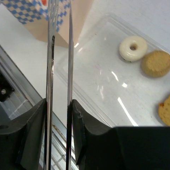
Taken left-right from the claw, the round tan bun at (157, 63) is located 8.8 inches to the right.
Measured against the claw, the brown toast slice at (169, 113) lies right.
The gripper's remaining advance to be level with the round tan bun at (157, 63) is 6.6 inches.
